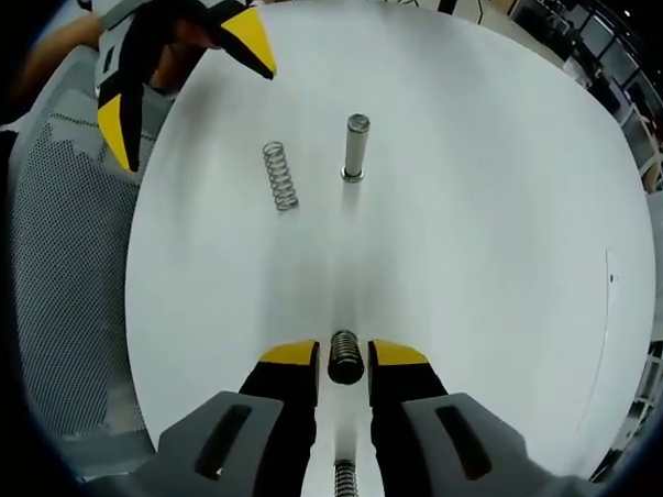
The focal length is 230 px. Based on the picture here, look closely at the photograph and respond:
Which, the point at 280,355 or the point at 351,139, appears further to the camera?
the point at 351,139

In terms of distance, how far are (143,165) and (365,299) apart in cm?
28.6

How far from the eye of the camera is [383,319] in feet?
0.465

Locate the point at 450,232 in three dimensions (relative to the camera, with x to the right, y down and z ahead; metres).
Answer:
(0.084, -0.011, 0.151)

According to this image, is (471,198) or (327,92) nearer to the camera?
(471,198)

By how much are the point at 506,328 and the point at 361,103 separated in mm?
221

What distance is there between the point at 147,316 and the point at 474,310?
0.841 feet

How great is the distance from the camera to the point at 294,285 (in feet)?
0.483

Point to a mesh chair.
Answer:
(63,256)

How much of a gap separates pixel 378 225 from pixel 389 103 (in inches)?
4.55

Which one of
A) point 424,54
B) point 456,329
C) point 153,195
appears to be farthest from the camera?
point 424,54

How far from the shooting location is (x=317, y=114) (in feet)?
0.562

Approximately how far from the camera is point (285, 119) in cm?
17.2

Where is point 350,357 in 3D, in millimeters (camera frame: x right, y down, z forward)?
(9, 52, 101)

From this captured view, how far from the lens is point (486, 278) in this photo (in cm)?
14.4

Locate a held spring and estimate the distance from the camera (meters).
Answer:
[345,359], 0.101 meters

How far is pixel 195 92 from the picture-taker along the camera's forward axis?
18.7 cm

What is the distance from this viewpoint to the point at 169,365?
0.450 ft

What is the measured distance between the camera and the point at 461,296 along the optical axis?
0.142 metres
